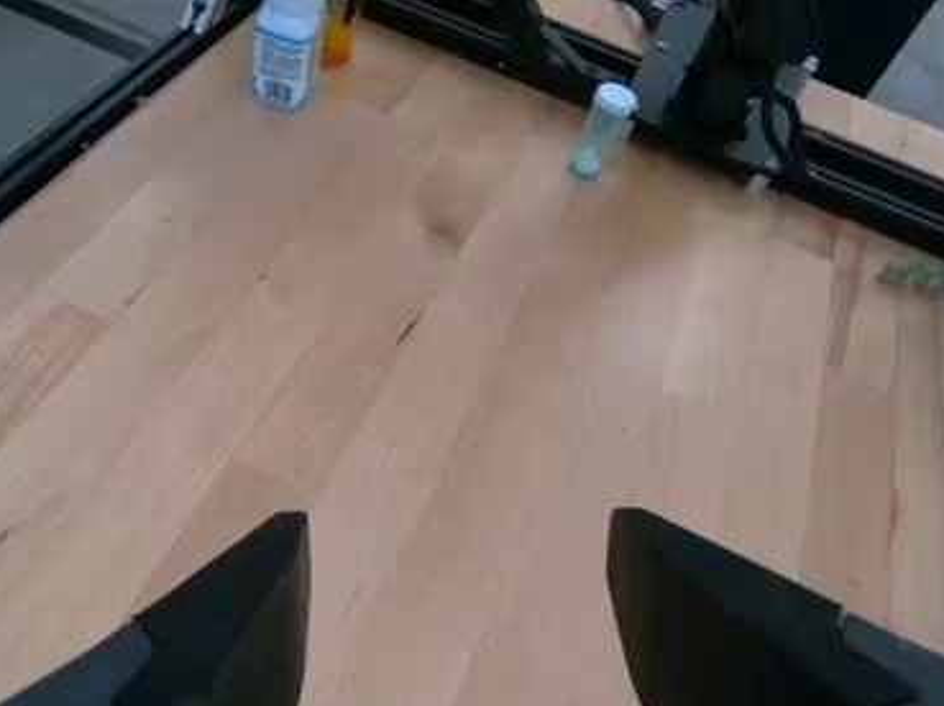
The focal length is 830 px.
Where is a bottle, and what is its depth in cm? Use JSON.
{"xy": [290, 8], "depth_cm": 52.3}
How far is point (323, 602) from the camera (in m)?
0.369
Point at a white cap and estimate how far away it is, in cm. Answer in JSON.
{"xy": [615, 98], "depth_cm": 55.0}
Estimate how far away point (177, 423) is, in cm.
40.9
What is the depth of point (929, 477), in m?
0.484
